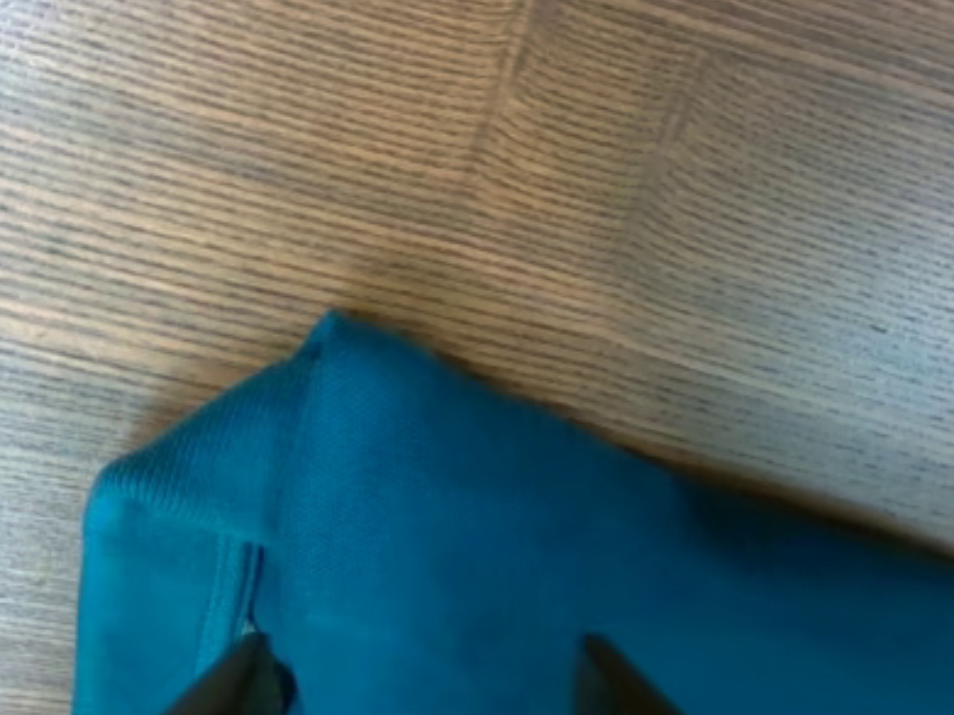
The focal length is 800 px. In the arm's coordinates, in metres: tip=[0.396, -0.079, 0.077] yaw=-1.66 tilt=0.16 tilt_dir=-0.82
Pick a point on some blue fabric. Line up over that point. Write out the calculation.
Blue fabric: pixel (372, 508)
Spot straight below the gripper: (393, 453)
Gap right in the image ≈ -0.005 m
Gap up in the image ≈ -0.011 m
Image right, in the arm's axes = (cos(yaw), sin(yaw)) = (cos(-1.66), sin(-1.66)) = (-0.089, -0.996)
Image up, in the arm's axes = (-sin(yaw), cos(yaw)) = (0.996, -0.089)
Move = gap right * image right + gap up * image up = -0.005 * (-0.089, -0.996) + (-0.011) * (0.996, -0.089) = (-0.011, 0.006) m
Target = tip + move = (0.396, -0.079) + (-0.011, 0.006) = (0.385, -0.073) m
Distance to move = sqrt((-0.011)^2 + 0.006^2) = 0.013 m
Lined up before the move (within 0.02 m)? 0.013 < 0.02, so yes
